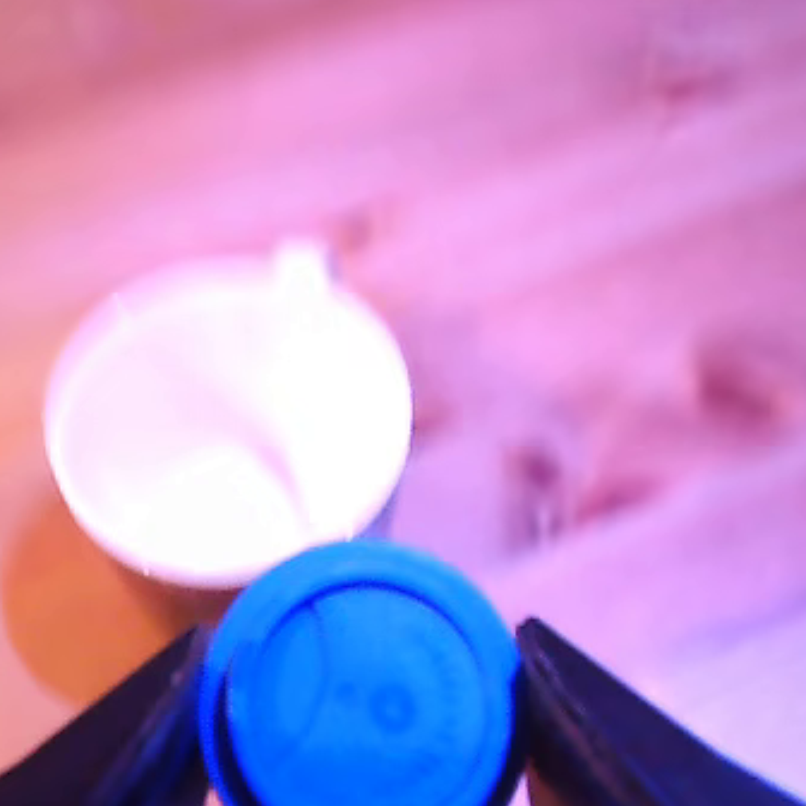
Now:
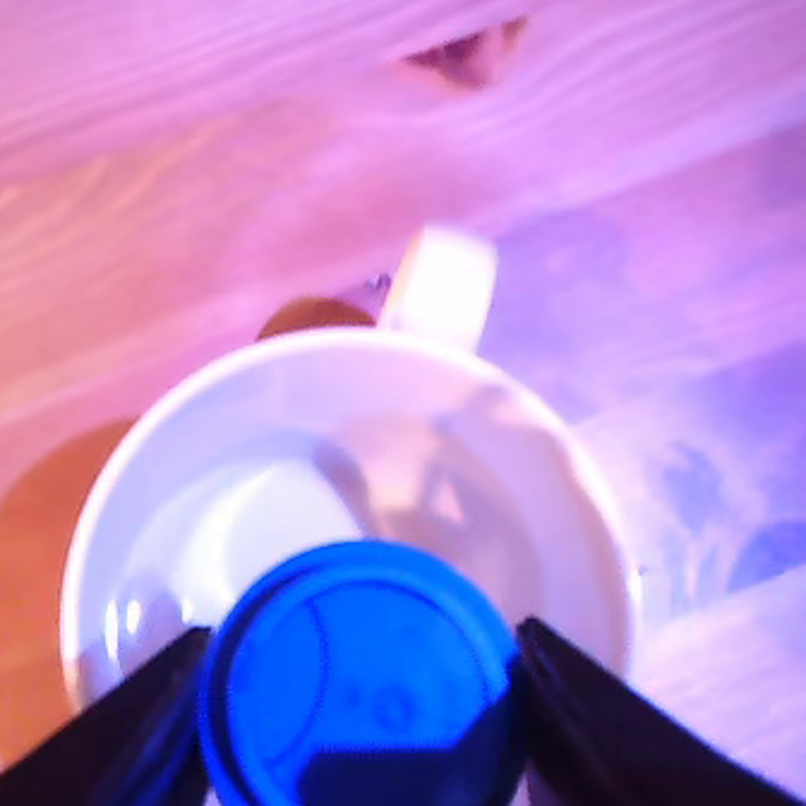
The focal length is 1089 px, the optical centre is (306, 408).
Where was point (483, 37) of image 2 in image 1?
[368, 211]
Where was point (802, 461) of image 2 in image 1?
[623, 443]
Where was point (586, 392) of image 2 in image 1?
[457, 407]
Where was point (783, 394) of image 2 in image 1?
[604, 402]
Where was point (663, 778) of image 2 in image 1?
on the gripper
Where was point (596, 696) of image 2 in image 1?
on the gripper
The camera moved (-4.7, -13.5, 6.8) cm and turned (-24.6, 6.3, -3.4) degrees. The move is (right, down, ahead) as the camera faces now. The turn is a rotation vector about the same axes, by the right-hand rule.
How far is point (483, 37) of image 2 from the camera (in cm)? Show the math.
In image 1: (368, 211)
Lens distortion: small
Corrected for the turn = (368, 211) rotated by (24.6, -6.3, 3.4) degrees = (276, -349)
Parallax in y = -349 - 37 = -386 px
Pixels from centre = -349 - 408 = -757 px
Depth = (focal length * move down - pixels from centre * move ahead) / parallax = (1089 * (-13.5) - (-757) * 6.8) / (-386) = (-14701.5 - (-5147.6)) / (-386) = -9553.9 / (-386) = 24.8 cm
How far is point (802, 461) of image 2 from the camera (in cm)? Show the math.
In image 1: (623, 443)
Lens distortion: small
Corrected for the turn = (623, 443) rotated by (24.6, -6.3, 3.4) degrees = (526, -26)
Parallax in y = -26 - 461 = -487 px
Pixels from centre = -26 - 408 = -434 px
Depth = (focal length * move down - pixels from centre * move ahead) / parallax = (1089 * (-13.5) - (-434) * 6.8) / (-487) = (-14701.5 - (-2951.2)) / (-487) = -11750.3 / (-487) = 24.1 cm
